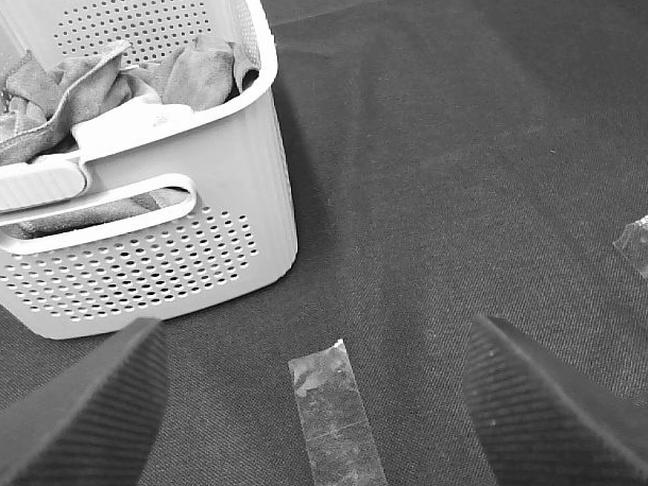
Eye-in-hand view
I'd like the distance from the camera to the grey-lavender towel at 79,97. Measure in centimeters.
42.1
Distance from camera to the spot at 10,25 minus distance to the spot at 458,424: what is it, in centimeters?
17.6
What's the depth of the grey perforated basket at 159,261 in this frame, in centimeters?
36.5
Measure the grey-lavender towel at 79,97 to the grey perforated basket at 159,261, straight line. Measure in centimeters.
16.7
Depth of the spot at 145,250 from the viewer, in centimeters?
35.2
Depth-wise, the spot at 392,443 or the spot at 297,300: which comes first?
spot at 392,443
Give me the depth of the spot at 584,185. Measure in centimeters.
47.1
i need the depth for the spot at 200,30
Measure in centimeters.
60.0
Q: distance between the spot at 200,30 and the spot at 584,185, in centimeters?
44.3
